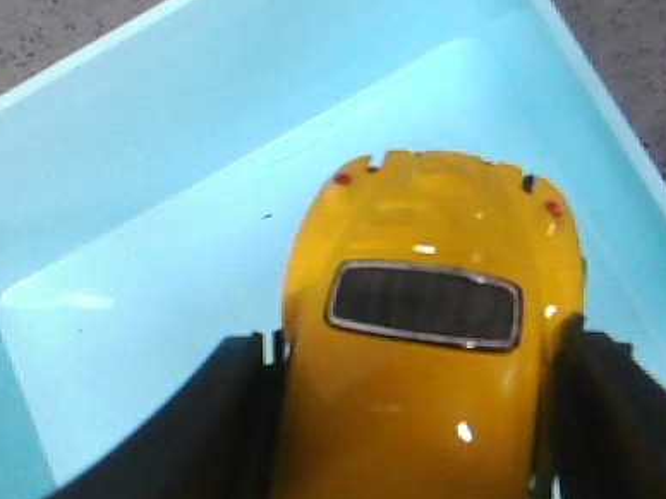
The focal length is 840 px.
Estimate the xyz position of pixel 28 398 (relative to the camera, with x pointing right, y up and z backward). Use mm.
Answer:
(-115, -56, -341)

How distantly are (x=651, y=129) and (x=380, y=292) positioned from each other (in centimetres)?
21.6

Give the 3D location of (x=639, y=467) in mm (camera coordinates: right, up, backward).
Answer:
(31, -22, -86)

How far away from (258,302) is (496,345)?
0.715 feet

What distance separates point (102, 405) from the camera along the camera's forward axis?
33.2cm

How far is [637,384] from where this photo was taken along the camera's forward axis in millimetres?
97

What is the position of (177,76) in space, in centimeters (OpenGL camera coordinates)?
(-4.7, 5.3, -26.0)

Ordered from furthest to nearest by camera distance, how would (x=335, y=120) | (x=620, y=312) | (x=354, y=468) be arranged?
(x=335, y=120)
(x=620, y=312)
(x=354, y=468)

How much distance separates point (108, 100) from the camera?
0.841ft

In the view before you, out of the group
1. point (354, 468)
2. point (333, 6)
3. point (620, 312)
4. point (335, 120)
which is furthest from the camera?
point (335, 120)

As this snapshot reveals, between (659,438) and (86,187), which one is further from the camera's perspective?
(86,187)

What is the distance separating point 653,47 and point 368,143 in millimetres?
111

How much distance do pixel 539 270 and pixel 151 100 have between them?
17.7 centimetres

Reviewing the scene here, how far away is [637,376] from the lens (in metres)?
0.100

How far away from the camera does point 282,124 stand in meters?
0.317

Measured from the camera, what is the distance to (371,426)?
0.357ft

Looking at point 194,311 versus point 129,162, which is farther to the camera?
point 194,311

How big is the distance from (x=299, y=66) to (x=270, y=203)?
2.45 inches

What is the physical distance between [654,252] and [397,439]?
0.139 m

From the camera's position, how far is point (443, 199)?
0.120 m

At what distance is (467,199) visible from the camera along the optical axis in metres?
0.121

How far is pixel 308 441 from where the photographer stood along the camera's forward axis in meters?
0.111

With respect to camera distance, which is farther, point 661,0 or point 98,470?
point 661,0
